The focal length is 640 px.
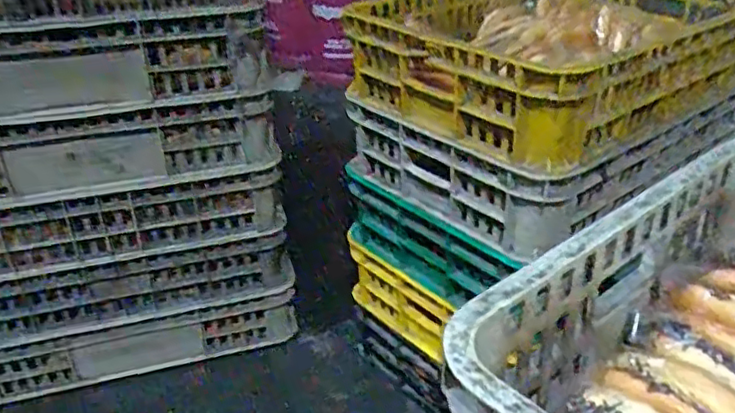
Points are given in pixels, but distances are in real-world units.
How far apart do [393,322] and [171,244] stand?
0.440 metres

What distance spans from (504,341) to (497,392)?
0.076 metres

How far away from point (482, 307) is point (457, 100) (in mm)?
544

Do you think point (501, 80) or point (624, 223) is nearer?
point (624, 223)

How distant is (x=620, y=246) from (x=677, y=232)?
0.097m

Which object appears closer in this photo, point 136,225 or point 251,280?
point 136,225

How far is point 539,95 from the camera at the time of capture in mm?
744

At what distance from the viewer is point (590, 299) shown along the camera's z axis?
0.430m

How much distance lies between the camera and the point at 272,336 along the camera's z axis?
4.396 feet

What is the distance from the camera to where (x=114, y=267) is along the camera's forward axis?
121.0 cm

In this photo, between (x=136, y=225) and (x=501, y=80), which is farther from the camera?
(x=136, y=225)

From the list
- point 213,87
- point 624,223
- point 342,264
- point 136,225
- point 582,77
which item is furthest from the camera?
point 342,264

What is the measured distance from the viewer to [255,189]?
116.4cm

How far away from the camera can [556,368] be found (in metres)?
0.443

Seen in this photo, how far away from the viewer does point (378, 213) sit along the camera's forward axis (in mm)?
1087

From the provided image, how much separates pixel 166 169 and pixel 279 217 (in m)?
0.229

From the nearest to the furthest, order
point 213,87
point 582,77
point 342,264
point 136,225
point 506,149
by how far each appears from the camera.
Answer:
point 582,77 < point 506,149 < point 213,87 < point 136,225 < point 342,264

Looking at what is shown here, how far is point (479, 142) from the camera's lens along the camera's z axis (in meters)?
0.830

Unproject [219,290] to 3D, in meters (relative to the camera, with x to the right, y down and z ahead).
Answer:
(-0.294, 0.167, 1.282)

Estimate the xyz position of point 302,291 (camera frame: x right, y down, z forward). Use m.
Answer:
(-0.131, 0.172, 1.300)

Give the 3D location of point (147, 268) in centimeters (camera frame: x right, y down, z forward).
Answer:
(-41.4, 11.7, 121.6)

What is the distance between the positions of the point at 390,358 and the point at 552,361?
2.839 feet

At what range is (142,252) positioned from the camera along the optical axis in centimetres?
119.7
